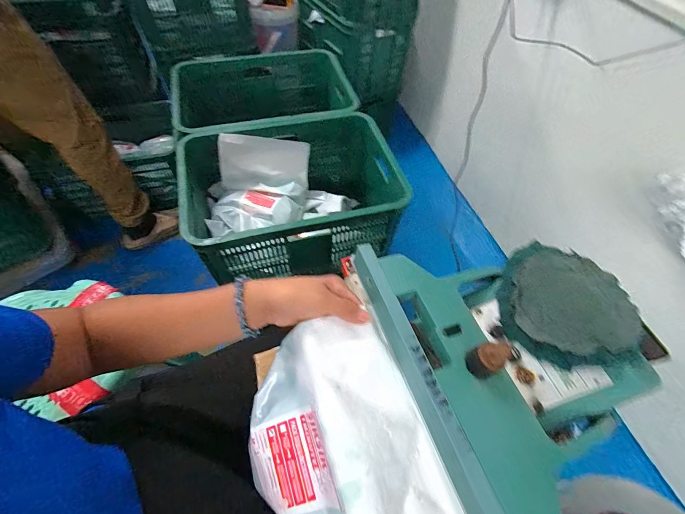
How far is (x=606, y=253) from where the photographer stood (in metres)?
0.96

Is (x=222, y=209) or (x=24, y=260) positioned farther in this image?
(x=24, y=260)

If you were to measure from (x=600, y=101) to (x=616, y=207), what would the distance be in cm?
31.5

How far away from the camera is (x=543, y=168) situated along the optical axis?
104.7 centimetres

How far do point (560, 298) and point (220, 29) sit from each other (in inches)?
48.96

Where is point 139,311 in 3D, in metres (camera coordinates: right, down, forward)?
(-0.214, 0.058, 0.324)

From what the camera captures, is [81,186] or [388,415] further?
[81,186]

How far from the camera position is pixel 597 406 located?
33.3 centimetres

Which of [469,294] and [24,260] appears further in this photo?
[24,260]

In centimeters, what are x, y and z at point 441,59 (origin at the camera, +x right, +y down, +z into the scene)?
(43.9, -87.5, 136.1)

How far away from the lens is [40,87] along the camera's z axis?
0.82 meters

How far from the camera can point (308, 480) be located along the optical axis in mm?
328

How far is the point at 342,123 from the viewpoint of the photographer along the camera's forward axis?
2.869ft

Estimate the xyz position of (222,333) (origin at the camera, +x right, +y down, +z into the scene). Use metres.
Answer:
(-0.131, 0.083, 0.335)

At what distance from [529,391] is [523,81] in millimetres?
959

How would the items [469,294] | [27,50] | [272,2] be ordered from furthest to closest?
[272,2] → [27,50] → [469,294]

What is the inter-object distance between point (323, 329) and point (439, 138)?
1.46 m

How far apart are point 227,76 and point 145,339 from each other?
987 mm

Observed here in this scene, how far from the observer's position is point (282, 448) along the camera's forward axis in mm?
347

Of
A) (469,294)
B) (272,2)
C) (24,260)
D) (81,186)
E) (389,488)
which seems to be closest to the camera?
(389,488)

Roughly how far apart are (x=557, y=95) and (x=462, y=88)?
0.56 meters

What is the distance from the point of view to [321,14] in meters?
1.29

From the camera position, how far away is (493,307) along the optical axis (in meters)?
0.40
